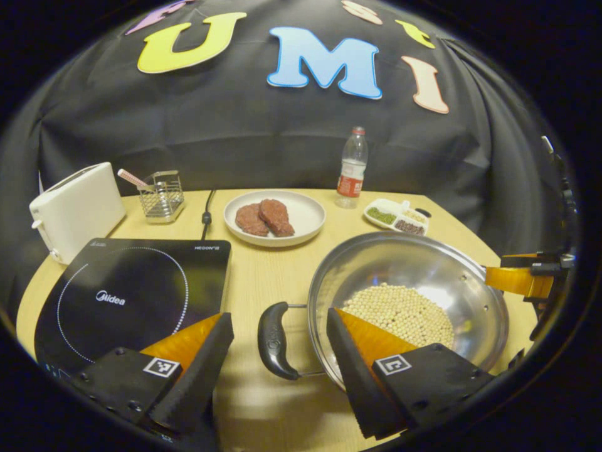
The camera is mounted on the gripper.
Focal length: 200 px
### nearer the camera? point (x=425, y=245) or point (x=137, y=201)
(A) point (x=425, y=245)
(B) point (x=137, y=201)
A

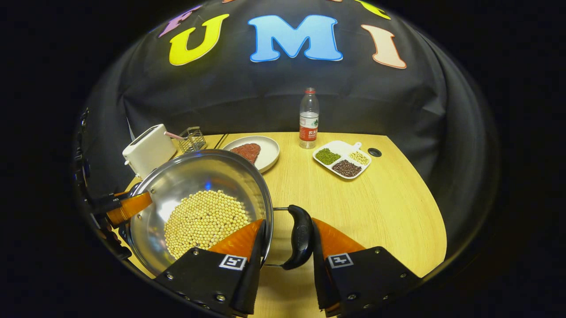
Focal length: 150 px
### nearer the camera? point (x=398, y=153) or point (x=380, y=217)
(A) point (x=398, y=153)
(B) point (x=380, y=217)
B

